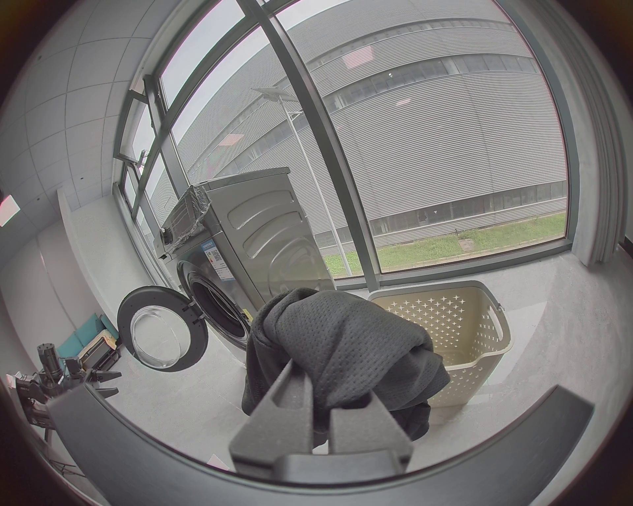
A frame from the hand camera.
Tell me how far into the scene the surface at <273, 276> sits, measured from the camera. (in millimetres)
It's roughly 467 millimetres from the lens.
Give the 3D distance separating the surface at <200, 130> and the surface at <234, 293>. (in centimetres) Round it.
Roughly 151 centimetres in a straight line.
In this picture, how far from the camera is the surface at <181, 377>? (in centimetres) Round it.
That's 85 centimetres.
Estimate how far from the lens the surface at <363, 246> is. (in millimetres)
The depth is 901 millimetres.
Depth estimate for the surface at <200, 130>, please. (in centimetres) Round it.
It's about 107 centimetres away.
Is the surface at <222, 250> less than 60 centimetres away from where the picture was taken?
Yep
